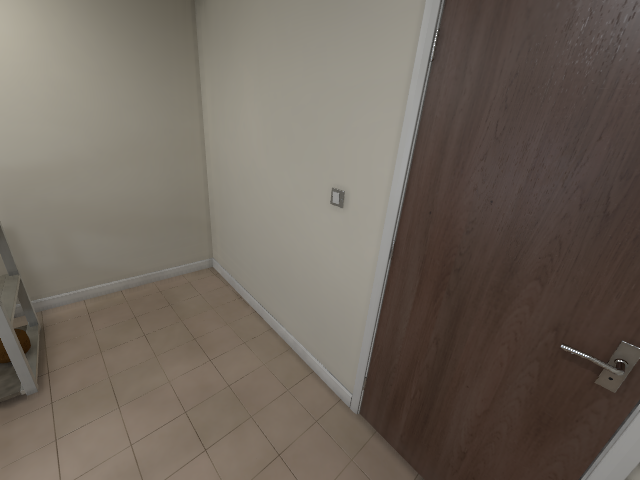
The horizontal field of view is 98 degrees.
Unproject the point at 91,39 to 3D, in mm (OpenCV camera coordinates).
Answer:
(-1517, -1332, 1839)

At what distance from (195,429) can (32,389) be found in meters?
0.964

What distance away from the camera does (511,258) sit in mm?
862

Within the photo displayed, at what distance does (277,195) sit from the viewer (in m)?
1.788

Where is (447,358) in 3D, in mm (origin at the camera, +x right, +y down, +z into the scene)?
(506, 470, 1099)

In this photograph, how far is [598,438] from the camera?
0.788 m

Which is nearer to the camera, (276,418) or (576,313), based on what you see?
(576,313)

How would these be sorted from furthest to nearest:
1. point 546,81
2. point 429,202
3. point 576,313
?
point 429,202
point 576,313
point 546,81

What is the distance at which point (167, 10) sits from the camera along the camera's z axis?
204.0 centimetres

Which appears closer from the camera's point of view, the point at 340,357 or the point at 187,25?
the point at 340,357

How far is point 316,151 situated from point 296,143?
176mm

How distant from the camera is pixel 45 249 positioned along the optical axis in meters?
2.053

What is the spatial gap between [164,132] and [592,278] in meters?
2.727

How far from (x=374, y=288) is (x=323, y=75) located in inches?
40.26

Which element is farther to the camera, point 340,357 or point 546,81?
point 340,357

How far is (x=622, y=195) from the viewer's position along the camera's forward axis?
2.169 ft

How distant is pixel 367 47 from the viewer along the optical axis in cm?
109.2

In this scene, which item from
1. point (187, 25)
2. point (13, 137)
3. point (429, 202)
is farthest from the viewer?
point (187, 25)

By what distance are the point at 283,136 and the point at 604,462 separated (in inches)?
70.83

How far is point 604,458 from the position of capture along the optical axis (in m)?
0.777

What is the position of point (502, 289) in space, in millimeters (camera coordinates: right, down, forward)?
(592, 161, 899)

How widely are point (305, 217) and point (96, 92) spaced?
176.8 cm

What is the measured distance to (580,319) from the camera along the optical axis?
2.512 feet
